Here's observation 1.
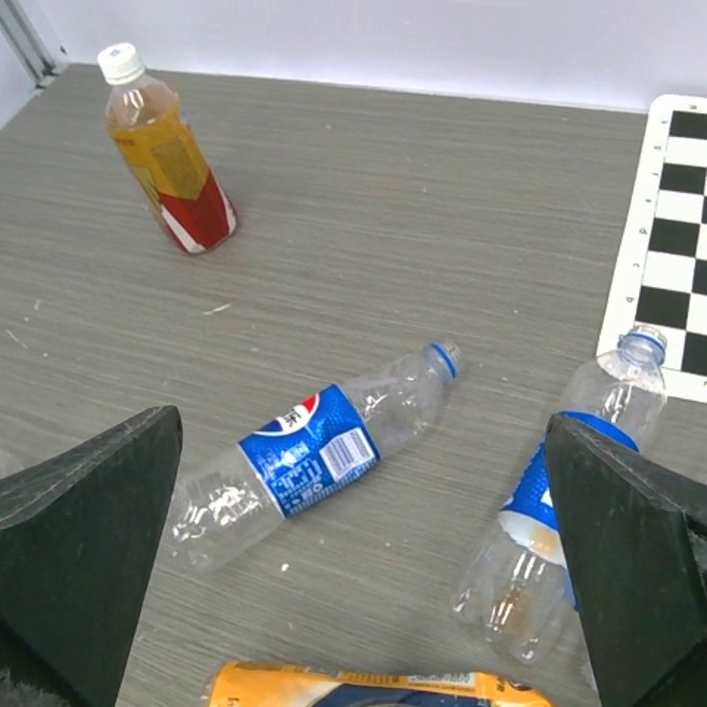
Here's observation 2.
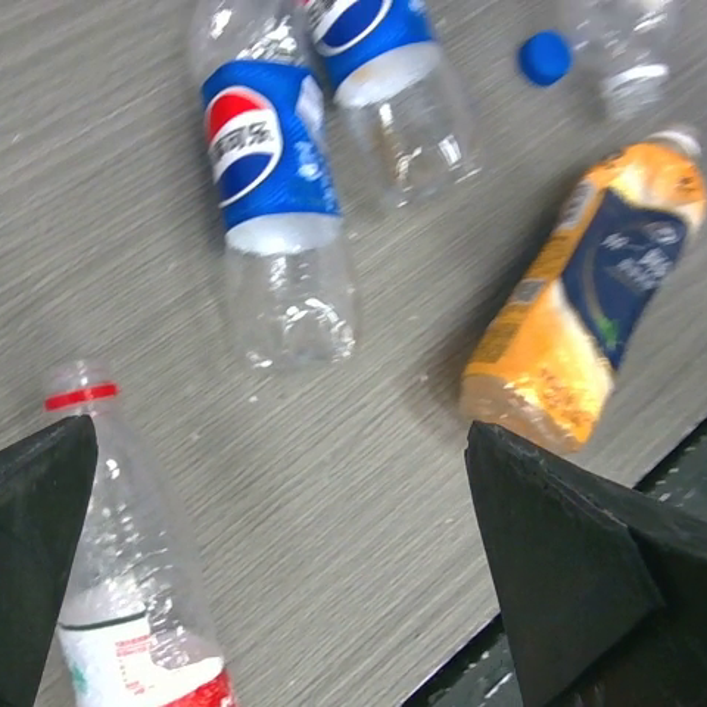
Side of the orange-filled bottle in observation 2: right.
